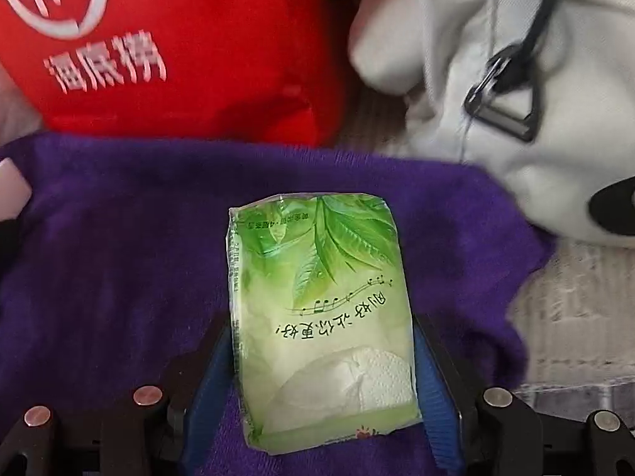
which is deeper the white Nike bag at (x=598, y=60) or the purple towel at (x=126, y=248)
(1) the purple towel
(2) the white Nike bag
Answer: (1)
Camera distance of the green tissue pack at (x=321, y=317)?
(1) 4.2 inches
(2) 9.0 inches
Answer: (1)
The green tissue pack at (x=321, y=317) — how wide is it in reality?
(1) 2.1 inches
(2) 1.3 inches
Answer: (1)
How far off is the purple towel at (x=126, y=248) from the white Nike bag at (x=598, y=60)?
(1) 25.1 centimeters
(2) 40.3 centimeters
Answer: (1)
